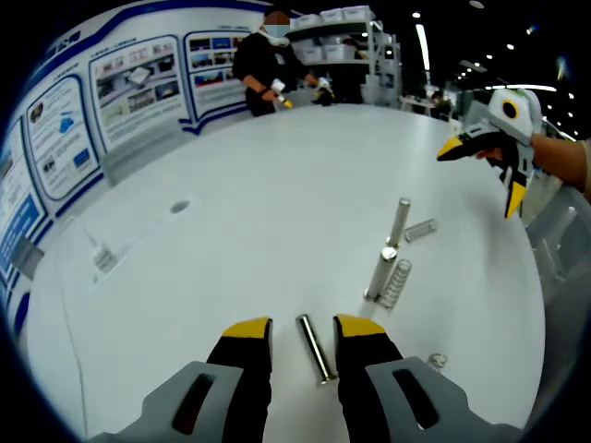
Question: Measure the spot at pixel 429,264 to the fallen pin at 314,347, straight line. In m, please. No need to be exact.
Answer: 0.15 m.

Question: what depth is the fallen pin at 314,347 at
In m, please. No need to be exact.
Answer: 0.13 m.

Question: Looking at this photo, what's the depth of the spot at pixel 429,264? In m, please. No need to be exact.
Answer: 0.17 m.

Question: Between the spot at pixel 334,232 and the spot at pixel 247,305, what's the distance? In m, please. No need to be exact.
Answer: 0.13 m.

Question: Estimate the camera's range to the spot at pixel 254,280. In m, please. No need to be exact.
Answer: 0.18 m.

